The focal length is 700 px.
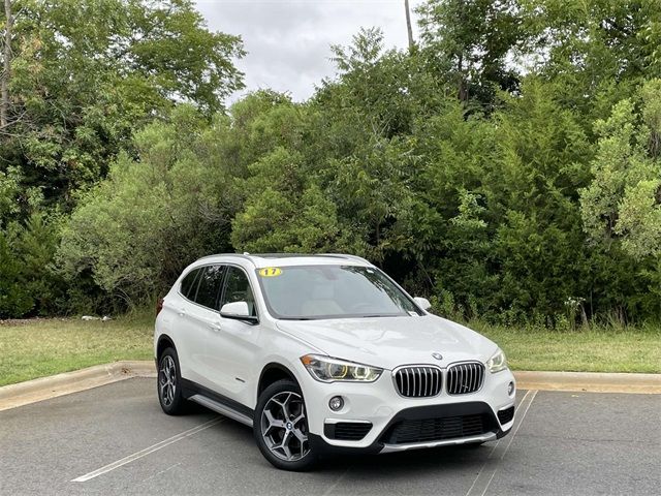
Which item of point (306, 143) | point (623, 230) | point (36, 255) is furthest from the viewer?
point (36, 255)

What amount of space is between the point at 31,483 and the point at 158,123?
12.2 metres

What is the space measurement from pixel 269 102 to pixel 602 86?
784 centimetres

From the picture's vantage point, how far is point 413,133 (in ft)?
50.2

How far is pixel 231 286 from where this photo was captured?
23.2 feet

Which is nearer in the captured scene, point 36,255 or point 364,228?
point 364,228

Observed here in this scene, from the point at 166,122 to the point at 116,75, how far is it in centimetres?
370

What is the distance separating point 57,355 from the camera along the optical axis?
1140 cm

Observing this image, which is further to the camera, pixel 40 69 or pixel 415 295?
pixel 40 69

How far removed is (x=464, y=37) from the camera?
3011cm

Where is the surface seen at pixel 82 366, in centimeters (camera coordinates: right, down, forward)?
(-363, 173, 1026)

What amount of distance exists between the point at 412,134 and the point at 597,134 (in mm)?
3853

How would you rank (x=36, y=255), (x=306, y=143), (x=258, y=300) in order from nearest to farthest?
(x=258, y=300) < (x=306, y=143) < (x=36, y=255)

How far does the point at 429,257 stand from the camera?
48.1 ft

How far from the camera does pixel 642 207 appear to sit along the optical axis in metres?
11.7

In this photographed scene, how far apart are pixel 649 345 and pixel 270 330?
717 cm

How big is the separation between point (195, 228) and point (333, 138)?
3.57m

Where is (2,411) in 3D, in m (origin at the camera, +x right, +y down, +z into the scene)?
(-3.78, 1.89, 8.09)

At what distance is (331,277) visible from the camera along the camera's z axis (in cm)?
698

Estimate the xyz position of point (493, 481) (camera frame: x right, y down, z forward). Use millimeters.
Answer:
(1223, 1751, 5281)

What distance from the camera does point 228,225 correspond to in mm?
15172

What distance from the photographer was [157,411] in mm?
7992

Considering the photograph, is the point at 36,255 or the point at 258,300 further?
the point at 36,255
